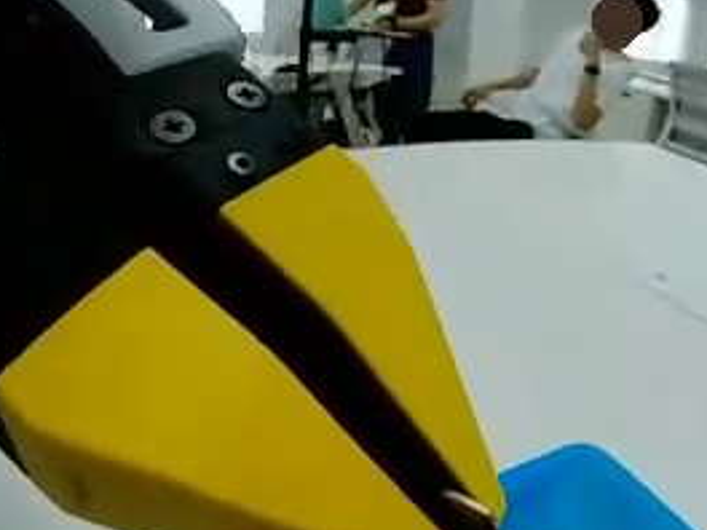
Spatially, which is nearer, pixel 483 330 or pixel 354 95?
pixel 483 330

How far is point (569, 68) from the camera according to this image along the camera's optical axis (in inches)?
77.64

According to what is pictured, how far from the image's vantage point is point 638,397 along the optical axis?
273 millimetres

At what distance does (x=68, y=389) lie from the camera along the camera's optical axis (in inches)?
1.62

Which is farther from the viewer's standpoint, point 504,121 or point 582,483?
point 504,121

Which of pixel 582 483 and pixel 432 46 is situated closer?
pixel 582 483

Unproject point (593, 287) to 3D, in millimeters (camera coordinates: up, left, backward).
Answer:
(-14, -178, -396)

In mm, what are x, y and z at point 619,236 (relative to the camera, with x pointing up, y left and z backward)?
(33, -251, -498)

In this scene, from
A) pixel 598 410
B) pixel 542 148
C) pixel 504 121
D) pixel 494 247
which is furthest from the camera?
pixel 504 121

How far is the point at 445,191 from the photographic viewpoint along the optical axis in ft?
1.956

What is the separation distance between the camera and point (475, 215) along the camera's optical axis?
1.751 ft

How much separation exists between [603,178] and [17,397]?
0.760 meters

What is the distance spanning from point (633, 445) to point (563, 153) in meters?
0.646

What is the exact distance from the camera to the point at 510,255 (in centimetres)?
44.5

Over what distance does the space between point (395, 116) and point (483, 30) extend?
5.849ft

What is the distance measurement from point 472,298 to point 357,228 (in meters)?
0.327

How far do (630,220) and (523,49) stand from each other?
10.838 feet

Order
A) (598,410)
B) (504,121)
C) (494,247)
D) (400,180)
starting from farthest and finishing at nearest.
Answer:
(504,121)
(400,180)
(494,247)
(598,410)

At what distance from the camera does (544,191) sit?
24.25 inches

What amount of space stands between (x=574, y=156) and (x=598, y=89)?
1.313m

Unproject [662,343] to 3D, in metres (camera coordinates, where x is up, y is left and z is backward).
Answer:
(-0.047, -0.198, -0.323)

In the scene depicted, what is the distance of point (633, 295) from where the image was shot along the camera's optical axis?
0.386m

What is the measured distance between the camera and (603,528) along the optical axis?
157 millimetres
